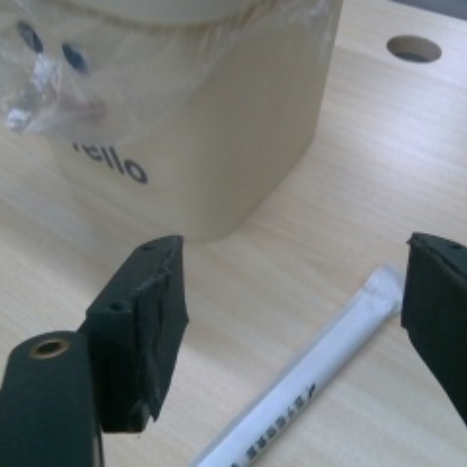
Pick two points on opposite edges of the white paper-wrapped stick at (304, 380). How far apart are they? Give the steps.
Physical size ≈ 1.6 cm
Edge pixels: (291, 367), (317, 392)
Size in pixels = √((317 − 291)² + (392 − 367)²) = 36 px
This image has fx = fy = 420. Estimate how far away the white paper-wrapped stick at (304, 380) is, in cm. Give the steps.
Distance from the camera = focal length × physical size / size in pixels = 420 × 1.6 / 36 = 18.7 cm
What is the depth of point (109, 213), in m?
0.26
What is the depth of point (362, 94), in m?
0.34
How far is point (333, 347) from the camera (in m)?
0.20
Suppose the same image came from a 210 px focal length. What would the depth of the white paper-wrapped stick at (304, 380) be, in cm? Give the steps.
Distance from the camera = focal length × physical size / size in pixels = 210 × 1.6 / 36 = 9.3 cm
